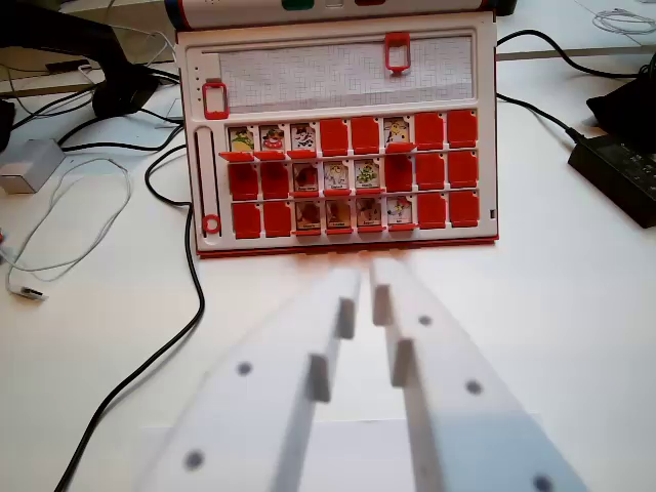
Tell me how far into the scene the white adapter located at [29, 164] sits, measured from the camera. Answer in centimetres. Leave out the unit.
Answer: 45.0
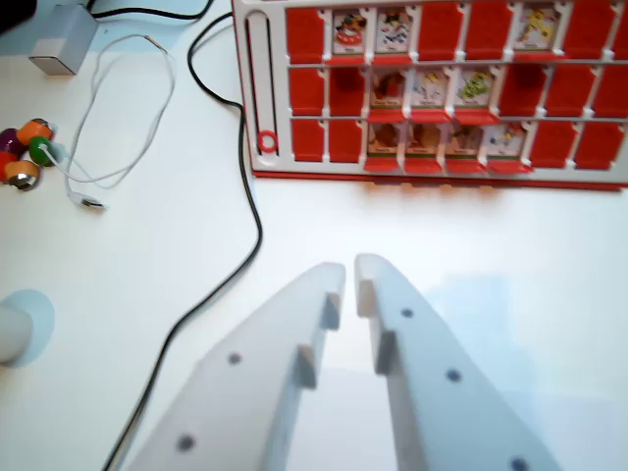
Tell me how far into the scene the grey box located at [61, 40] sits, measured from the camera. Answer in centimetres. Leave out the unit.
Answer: 37.4
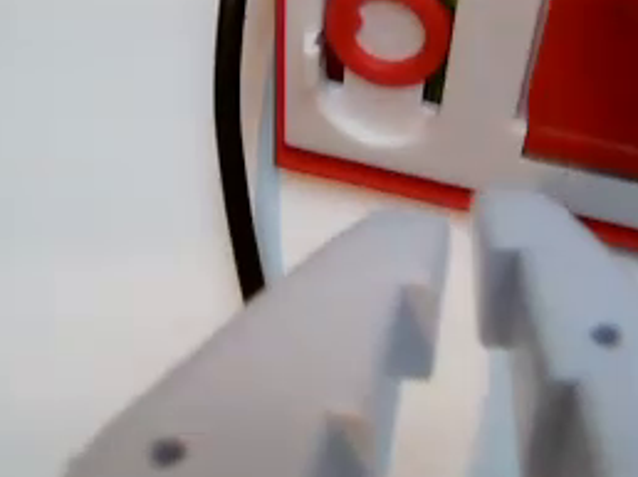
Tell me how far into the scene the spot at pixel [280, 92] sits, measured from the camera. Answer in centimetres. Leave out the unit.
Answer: 14.2
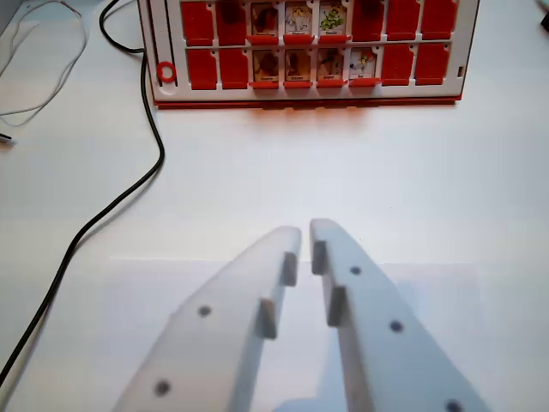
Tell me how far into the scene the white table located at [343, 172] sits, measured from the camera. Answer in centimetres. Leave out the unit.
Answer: 27.5
